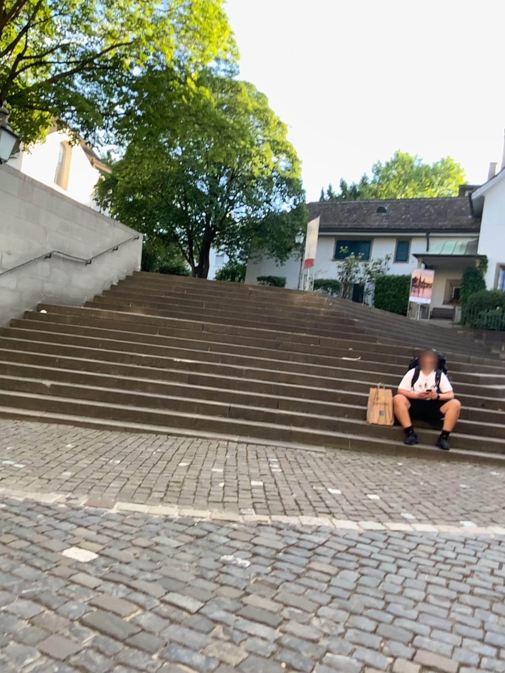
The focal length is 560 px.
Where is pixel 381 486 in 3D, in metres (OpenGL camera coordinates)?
(1.14, -1.38, -4.88)

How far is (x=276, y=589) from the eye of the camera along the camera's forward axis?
277cm

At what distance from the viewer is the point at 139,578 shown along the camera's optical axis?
108 inches

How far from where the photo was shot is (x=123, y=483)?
4.29 m

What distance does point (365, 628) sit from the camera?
8.06 ft

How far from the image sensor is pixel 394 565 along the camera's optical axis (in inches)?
127

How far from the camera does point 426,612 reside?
8.77 feet

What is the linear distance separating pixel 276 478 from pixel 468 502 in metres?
1.61

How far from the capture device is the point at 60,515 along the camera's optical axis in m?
3.51

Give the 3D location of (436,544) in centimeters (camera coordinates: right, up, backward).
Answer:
(122, -141, -365)

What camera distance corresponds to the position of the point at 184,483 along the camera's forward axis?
445 centimetres

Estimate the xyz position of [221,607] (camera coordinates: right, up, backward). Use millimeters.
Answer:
(-139, -1261, -2518)

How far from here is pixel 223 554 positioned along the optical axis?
317 centimetres

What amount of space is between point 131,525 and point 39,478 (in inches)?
44.8
